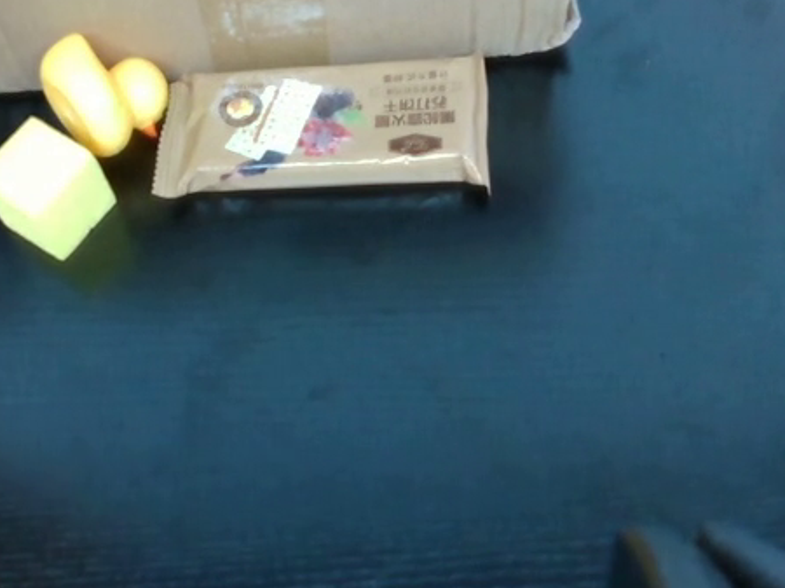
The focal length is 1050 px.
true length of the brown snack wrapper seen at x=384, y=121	0.133 m
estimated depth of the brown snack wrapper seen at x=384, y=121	0.430 m
